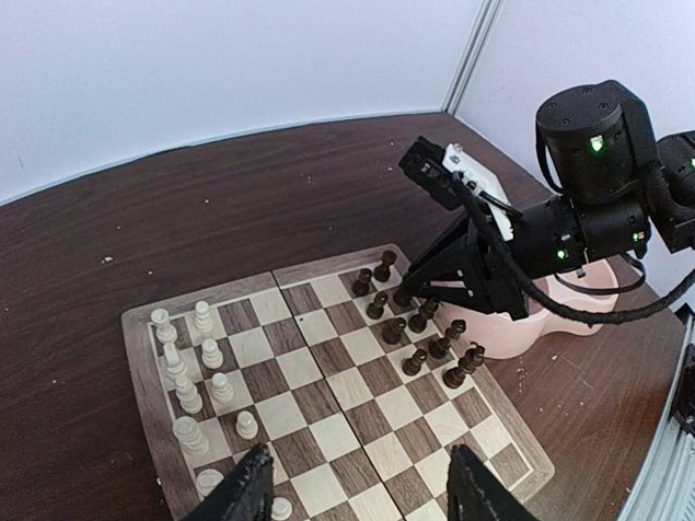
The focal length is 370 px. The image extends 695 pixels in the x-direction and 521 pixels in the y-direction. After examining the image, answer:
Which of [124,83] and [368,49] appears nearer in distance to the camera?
[124,83]

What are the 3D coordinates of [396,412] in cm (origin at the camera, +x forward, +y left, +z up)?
(27.0, -3.8, -11.8)

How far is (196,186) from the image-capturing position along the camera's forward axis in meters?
0.438

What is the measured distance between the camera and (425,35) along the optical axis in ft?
2.105

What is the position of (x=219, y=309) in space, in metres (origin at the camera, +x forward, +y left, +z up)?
(0.298, 0.109, -0.041)

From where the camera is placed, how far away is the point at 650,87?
46.3 cm

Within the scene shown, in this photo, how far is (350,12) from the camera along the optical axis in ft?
1.705

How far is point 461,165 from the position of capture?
0.786 ft

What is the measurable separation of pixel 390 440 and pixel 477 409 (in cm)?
8.6

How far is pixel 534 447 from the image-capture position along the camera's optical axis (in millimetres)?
266

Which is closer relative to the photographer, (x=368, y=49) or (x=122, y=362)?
(x=122, y=362)

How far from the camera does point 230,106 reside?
0.524 meters

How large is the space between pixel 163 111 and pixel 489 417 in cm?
55.1

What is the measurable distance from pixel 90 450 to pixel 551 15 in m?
0.968

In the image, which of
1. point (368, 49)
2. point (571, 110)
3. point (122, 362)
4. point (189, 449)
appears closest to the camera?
point (571, 110)

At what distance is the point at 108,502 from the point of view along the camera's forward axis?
7.43 inches

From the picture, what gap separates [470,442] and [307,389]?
13.9 cm

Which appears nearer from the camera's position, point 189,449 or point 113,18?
point 189,449

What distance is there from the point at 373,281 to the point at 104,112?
421 millimetres

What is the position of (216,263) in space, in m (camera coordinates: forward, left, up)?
(0.362, 0.135, -0.002)

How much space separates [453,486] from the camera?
8.3 centimetres

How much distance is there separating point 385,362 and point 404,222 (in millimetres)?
224

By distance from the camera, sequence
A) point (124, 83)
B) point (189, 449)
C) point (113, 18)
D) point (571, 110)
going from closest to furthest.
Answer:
point (571, 110), point (189, 449), point (113, 18), point (124, 83)
